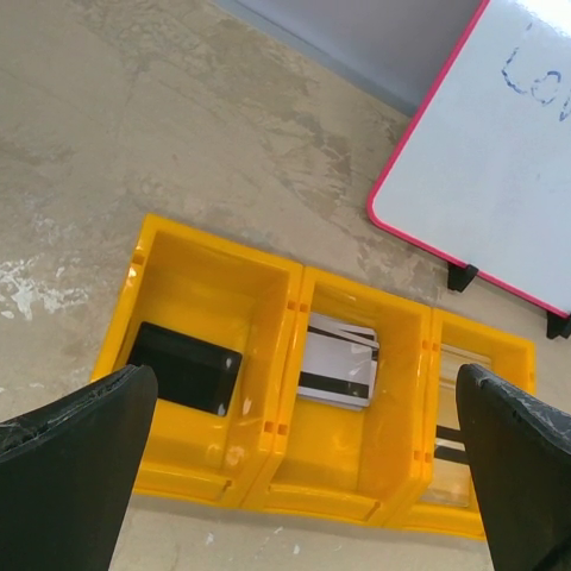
End to end, the yellow bin @ [342, 475] spans about 17.8 cm.
